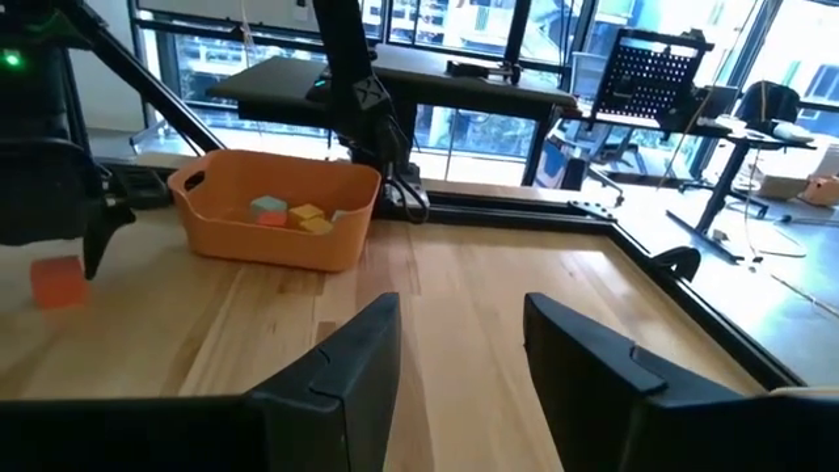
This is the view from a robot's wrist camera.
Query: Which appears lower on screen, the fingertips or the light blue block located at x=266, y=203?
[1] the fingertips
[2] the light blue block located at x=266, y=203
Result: [1] the fingertips
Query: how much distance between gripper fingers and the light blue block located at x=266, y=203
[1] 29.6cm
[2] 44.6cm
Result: [2] 44.6cm
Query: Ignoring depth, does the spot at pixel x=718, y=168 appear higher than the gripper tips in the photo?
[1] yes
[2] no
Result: [1] yes
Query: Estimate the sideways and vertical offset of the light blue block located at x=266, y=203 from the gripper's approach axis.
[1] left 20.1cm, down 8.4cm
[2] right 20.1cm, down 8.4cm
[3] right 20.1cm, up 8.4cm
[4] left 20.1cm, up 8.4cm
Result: [1] left 20.1cm, down 8.4cm
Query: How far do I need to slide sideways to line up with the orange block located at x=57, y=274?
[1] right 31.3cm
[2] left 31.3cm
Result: [2] left 31.3cm
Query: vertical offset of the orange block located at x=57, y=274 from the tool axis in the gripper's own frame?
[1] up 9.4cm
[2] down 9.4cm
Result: [2] down 9.4cm
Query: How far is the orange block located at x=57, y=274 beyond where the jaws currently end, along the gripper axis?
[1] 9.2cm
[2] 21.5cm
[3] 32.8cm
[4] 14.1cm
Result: [2] 21.5cm
